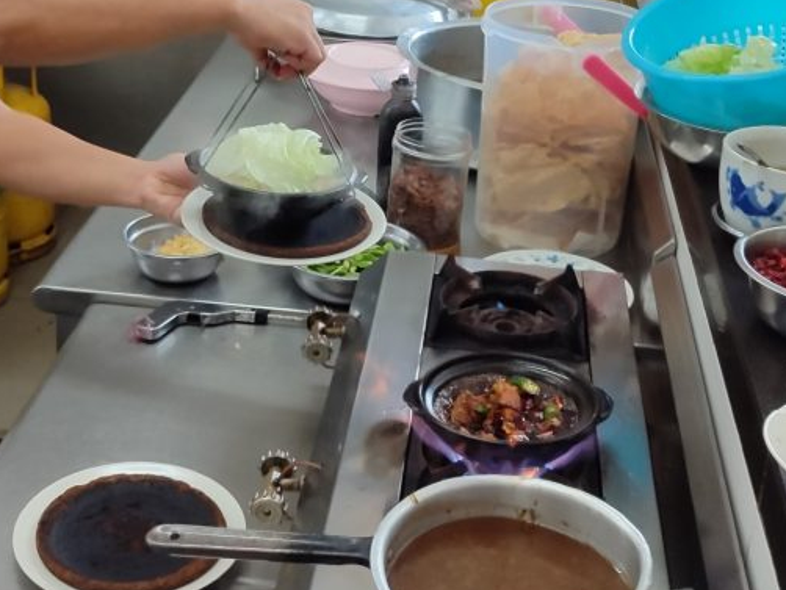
Query: Looking at this photo, is the black cooking pot at pixel column 508, row 365 or the plastic container at pixel column 551, row 125 farther from where the picture was taken?
Result: the plastic container
Query: distance from camera to the white plate at pixel column 90, row 474?
Result: approx. 1.86 m
Query: What's the physical length of the black cooking pot at pixel column 508, row 365?
Result: approx. 0.19 m
